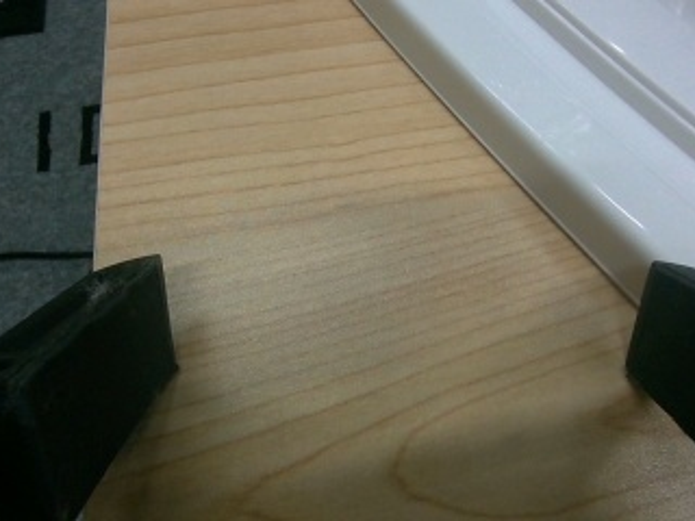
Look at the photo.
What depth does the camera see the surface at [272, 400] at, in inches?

4 in from the camera.

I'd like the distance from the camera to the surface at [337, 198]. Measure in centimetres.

Depth: 12 cm.

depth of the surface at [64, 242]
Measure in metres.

I'd say 0.86 m.

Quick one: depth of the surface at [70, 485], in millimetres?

61 mm from the camera.

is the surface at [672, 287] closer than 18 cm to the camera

Yes

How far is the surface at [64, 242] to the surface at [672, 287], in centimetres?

~97 cm

